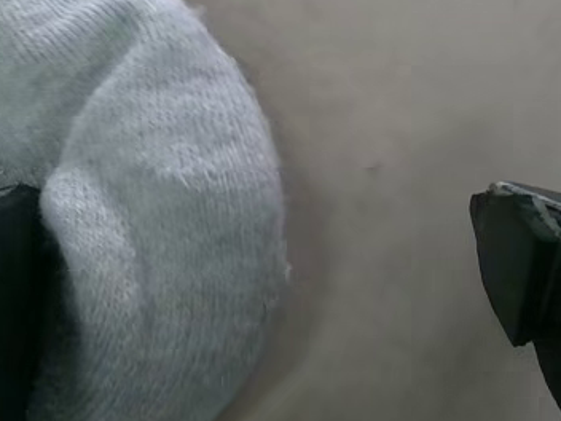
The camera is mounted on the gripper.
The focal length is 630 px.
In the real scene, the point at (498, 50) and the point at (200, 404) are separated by three inches, point to point.
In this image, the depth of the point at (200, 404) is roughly three inches.
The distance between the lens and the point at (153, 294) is three inches.
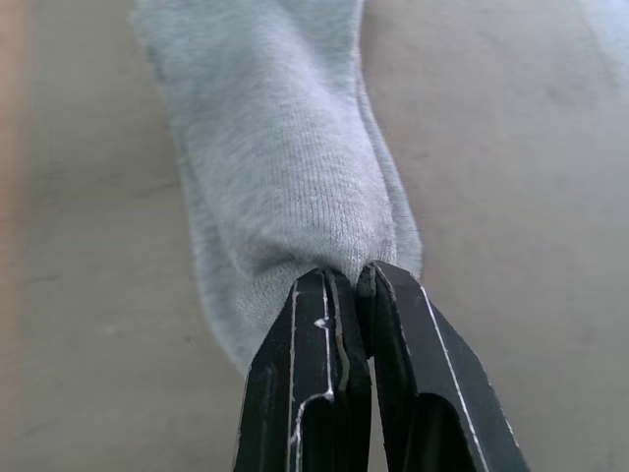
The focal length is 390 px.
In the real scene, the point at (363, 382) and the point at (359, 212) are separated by two inches, point to point.
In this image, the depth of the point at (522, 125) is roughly six inches.
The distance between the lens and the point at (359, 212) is four inches.
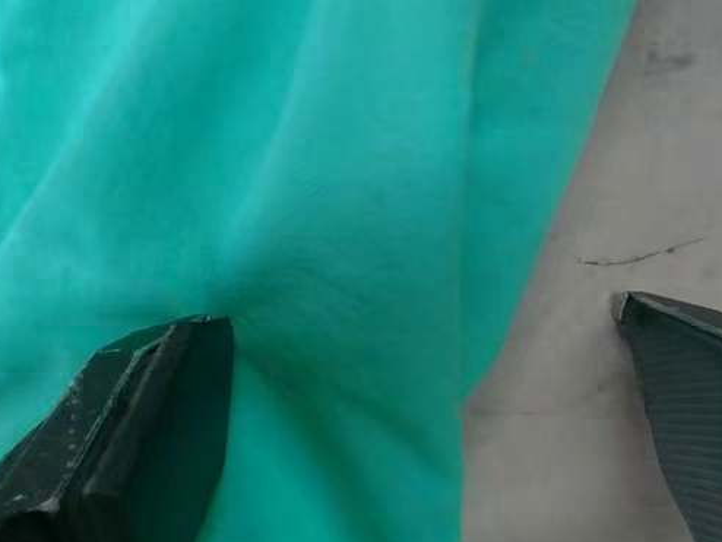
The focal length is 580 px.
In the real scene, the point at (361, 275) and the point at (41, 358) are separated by two inches, point to point.
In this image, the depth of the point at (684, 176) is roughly four inches.
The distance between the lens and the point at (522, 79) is four inches.
